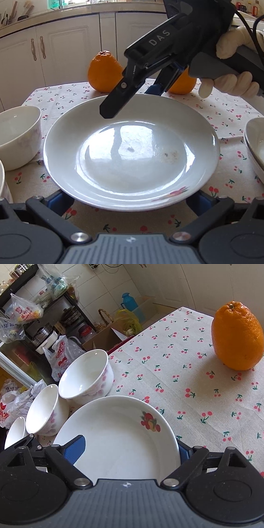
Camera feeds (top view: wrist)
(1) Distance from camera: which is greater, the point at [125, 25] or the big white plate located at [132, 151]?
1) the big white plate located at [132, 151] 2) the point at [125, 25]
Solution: 2
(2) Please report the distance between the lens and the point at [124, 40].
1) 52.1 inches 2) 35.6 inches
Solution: 2
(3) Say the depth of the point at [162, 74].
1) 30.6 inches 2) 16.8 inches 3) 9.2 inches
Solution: 3
